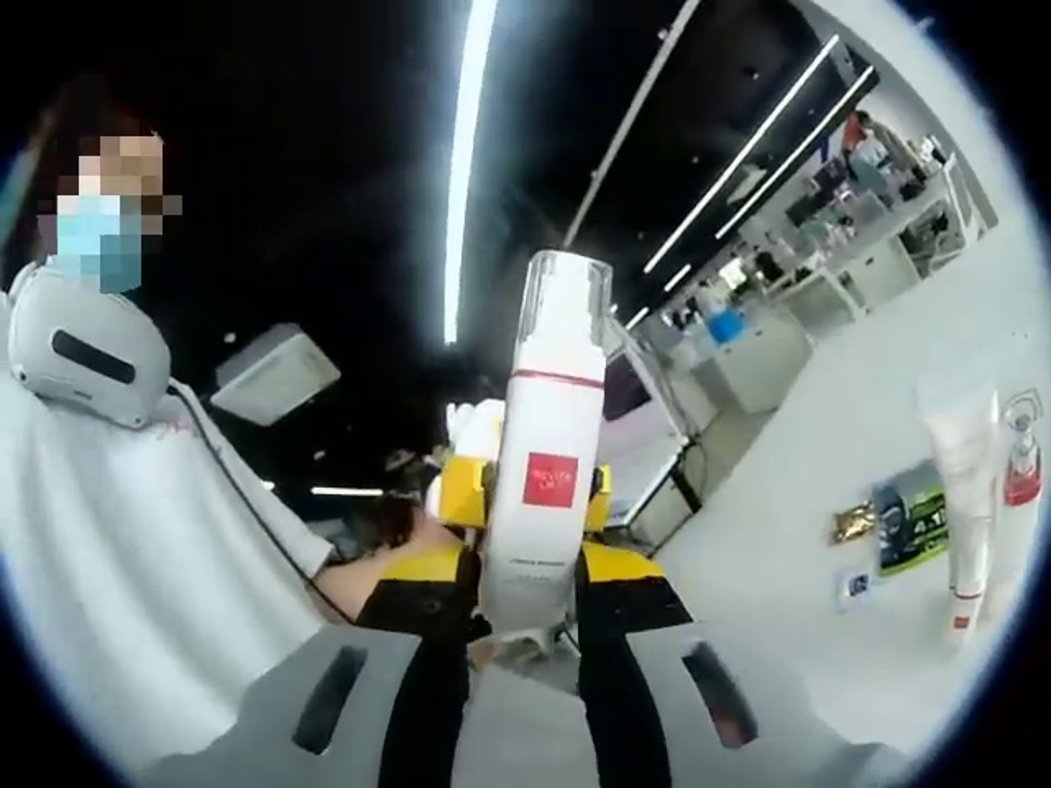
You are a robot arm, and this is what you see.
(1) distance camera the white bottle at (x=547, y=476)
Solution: 10.0 centimetres.
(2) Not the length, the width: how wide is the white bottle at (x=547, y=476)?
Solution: 2.8 centimetres.
